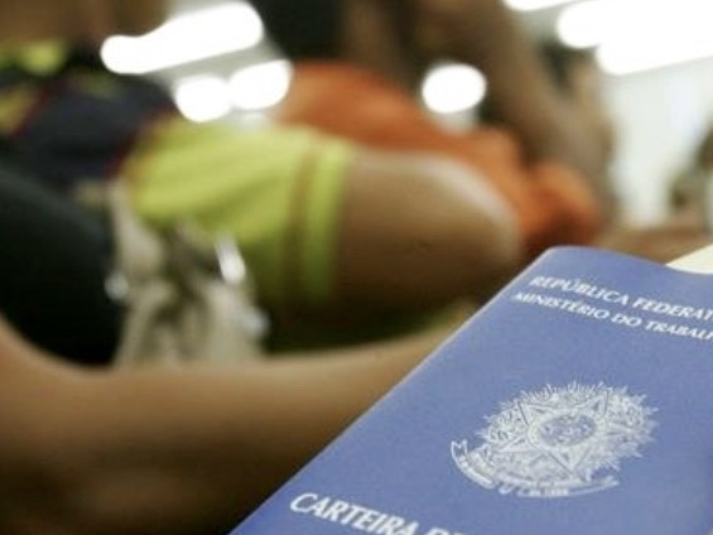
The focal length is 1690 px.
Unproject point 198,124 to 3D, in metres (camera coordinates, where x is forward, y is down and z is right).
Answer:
(1.47, -0.12, -0.14)

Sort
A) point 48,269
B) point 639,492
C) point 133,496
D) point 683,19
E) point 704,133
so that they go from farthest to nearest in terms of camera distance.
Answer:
point 683,19 → point 704,133 → point 48,269 → point 133,496 → point 639,492

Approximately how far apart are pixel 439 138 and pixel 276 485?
90cm

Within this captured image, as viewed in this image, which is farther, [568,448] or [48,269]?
[48,269]

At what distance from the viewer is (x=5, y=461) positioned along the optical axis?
90 cm

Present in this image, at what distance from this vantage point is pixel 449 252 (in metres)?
1.31

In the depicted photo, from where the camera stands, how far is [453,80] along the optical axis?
2.50 m

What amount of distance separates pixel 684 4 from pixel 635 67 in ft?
2.64

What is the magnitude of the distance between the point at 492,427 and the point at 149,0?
1.49 meters

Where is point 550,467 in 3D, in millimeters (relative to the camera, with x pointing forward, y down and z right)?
(488, 58, 56)

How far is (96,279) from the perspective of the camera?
1.13m

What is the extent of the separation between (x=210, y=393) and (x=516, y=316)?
1.29ft

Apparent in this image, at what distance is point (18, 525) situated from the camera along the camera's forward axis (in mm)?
915

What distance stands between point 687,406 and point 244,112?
10.4 m

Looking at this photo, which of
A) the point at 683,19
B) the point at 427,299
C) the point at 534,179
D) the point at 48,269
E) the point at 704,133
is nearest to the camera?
the point at 48,269

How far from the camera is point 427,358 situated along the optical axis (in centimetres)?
57

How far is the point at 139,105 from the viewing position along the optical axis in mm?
1475

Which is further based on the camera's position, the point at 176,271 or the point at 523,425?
the point at 176,271

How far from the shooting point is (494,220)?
1.34 metres

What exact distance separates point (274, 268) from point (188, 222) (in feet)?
0.25

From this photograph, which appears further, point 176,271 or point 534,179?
point 534,179

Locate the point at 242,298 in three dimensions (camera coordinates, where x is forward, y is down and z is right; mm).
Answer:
(1232, 23, -83)

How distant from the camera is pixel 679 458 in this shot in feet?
1.58
